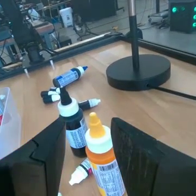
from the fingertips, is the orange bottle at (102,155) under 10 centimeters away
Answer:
Yes
